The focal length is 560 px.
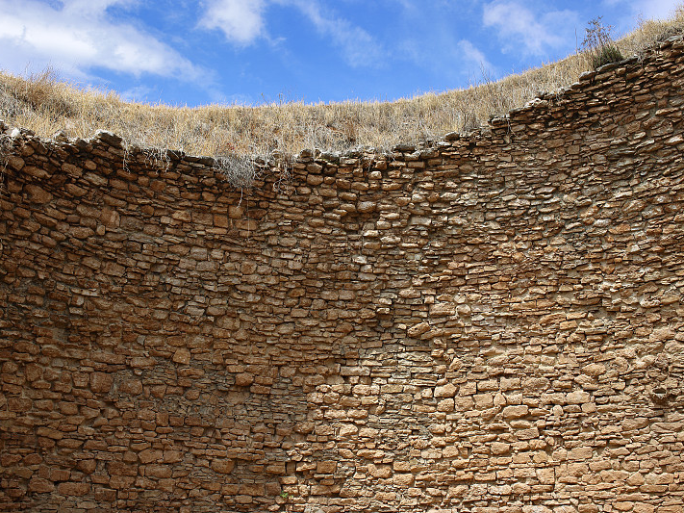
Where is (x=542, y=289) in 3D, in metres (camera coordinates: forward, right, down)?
(6.99, 2.51, 0.41)

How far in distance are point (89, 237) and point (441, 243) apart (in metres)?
4.47

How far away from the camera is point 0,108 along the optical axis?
25.3ft

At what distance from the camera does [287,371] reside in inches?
278

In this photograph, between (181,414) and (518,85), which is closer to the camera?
(181,414)

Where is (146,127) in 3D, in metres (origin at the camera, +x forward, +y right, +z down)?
(9.16, -3.22, -2.12)

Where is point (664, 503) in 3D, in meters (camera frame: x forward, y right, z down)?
(5.95, 3.44, 2.64)

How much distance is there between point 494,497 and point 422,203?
374 cm

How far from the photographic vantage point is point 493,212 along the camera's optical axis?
24.3ft

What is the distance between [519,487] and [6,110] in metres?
8.32

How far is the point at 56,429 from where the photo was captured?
20.5ft

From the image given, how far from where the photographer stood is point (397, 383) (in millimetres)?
6993

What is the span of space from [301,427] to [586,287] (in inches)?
154

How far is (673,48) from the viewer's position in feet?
23.2

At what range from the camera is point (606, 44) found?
8675 mm

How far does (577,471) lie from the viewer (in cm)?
628

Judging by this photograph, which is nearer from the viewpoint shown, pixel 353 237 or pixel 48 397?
pixel 48 397

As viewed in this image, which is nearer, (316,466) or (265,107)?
(316,466)

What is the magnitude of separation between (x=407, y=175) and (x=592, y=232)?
248 cm

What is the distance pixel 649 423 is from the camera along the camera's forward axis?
6.21 metres

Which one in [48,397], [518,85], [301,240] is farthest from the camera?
[518,85]

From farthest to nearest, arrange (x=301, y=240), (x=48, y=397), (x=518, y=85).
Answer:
(x=518, y=85)
(x=301, y=240)
(x=48, y=397)

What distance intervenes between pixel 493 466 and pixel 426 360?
4.71 feet
